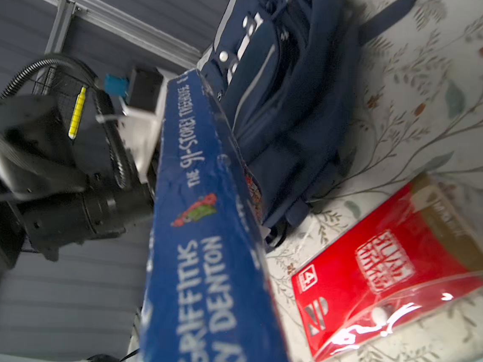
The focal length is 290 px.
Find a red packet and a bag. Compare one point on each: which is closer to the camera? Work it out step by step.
Red packet: pixel (410, 259), depth ≈ 20.0 cm
Bag: pixel (278, 69), depth ≈ 32.2 cm
Compare the depths: 20.0 < 32.2
Closer: red packet
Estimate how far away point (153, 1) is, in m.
0.741
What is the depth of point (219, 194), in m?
0.078
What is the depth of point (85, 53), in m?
0.782
